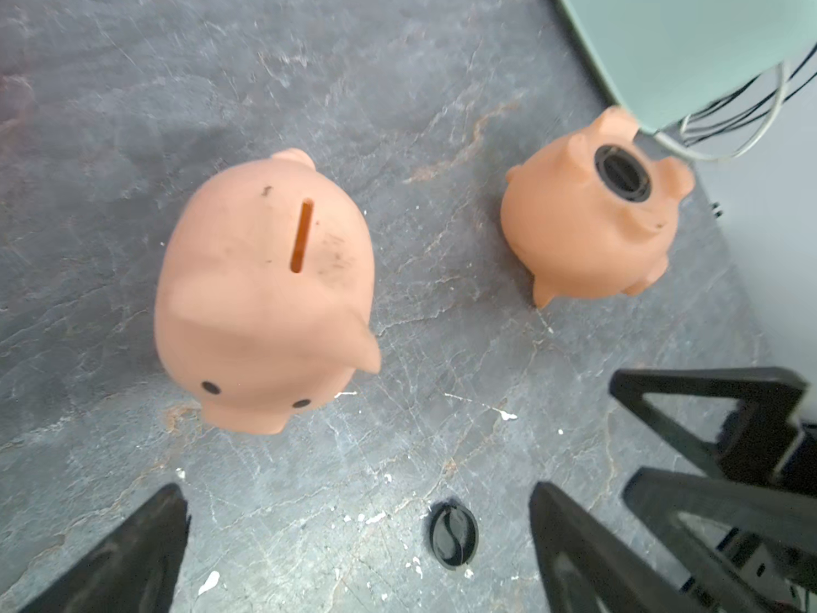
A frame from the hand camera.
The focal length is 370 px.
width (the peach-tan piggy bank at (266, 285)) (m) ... 0.098
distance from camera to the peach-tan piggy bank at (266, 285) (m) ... 0.136
